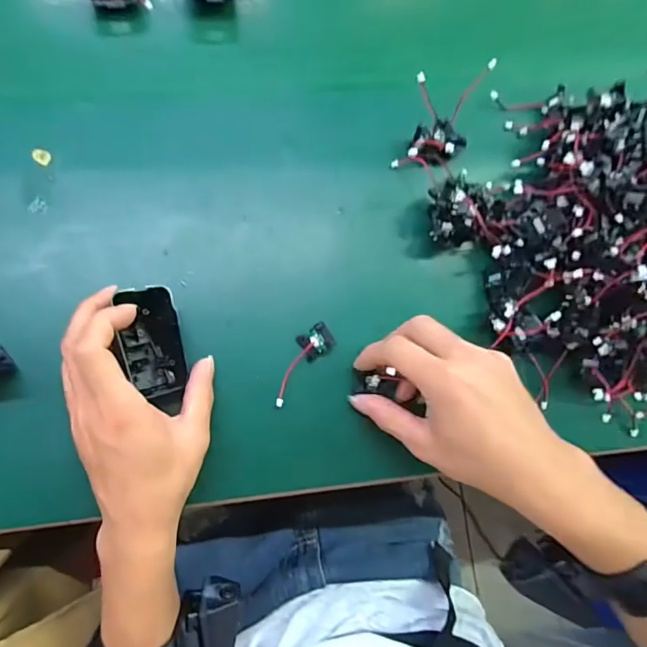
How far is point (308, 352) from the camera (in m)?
0.336
